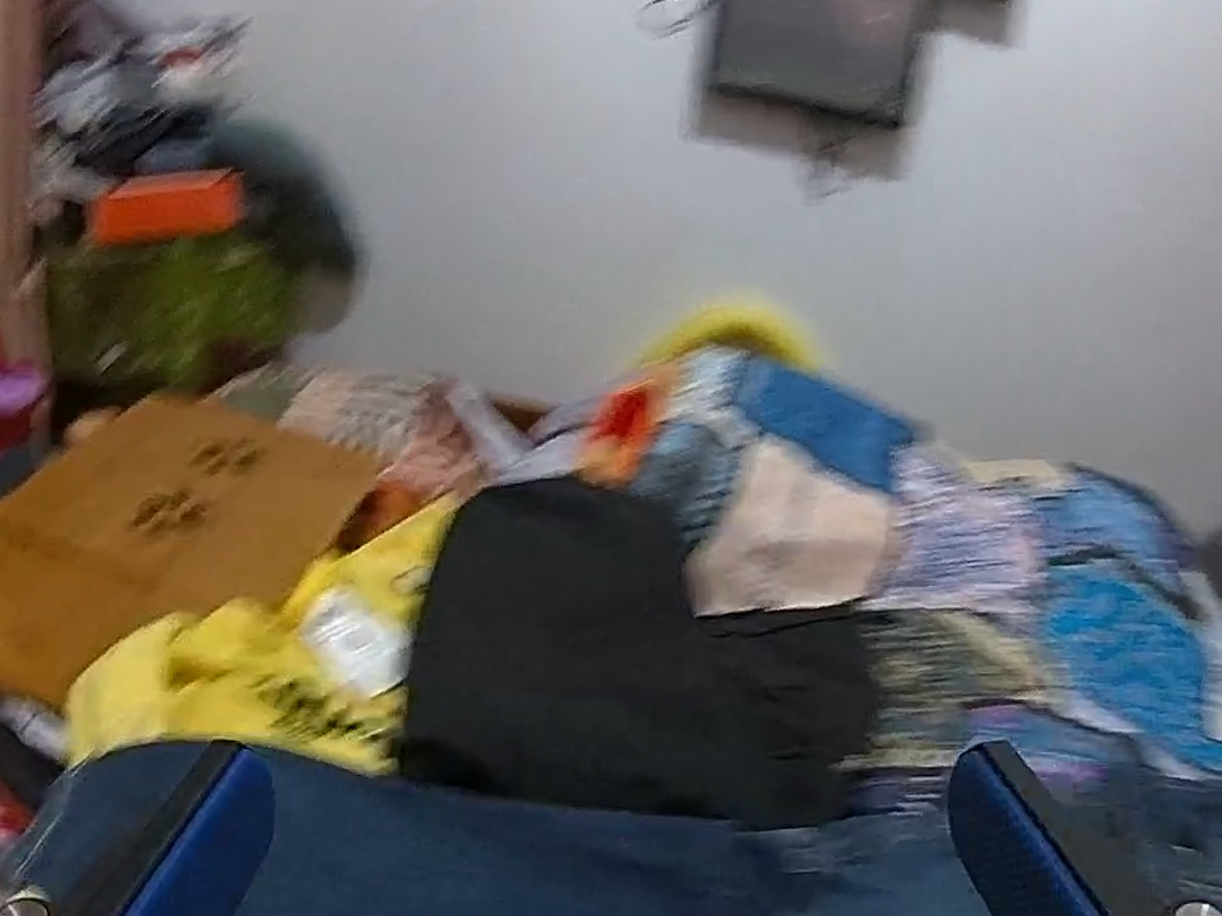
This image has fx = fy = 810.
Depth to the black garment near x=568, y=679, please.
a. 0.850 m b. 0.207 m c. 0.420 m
c
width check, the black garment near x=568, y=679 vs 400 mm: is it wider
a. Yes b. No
b
